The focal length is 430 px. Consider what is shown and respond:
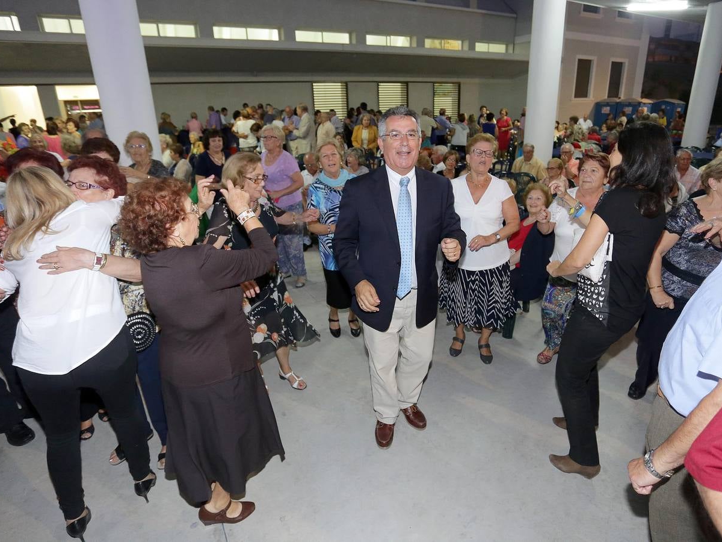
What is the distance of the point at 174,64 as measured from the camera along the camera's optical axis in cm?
1388

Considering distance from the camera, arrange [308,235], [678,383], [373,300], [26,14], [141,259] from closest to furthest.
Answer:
1. [678,383]
2. [141,259]
3. [373,300]
4. [308,235]
5. [26,14]

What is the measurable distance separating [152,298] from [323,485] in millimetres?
1438

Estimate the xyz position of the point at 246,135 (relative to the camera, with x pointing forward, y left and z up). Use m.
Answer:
(9.82, 2.58, 3.08)

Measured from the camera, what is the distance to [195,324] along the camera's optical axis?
1770 mm

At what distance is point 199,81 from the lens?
1489 centimetres

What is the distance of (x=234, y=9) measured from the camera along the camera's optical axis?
13754 millimetres

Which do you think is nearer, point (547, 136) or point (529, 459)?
point (529, 459)

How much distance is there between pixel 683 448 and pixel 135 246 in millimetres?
1960

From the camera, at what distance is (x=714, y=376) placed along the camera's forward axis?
1.23 meters

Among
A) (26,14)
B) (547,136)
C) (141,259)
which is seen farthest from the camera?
(26,14)

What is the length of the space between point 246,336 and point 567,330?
1.56 meters

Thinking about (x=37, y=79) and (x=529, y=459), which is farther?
(x=37, y=79)

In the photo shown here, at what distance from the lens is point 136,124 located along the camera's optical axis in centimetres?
457

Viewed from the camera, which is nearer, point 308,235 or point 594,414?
point 594,414

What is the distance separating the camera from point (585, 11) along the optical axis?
19.0 meters

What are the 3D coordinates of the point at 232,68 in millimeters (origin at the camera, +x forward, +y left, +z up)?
(15157, 4490, 7070)

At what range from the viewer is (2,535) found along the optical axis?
2.25m

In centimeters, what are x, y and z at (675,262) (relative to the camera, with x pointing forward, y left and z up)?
(250, -187, 5)

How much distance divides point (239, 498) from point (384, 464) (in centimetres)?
83

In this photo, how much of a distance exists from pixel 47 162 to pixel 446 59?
1772cm

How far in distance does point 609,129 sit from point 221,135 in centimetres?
1067

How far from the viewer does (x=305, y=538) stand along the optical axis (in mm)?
2128
